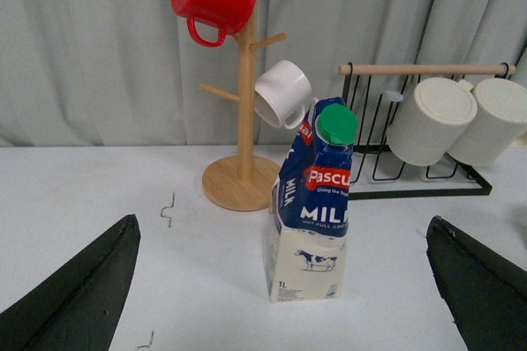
gripper pushed 19 cm where it points... still short of the milk at (311, 210)?
[A] Yes [B] No
B
Relative to my gripper, is the milk at (311, 210) on the left or the right?
[A] left [B] right
B
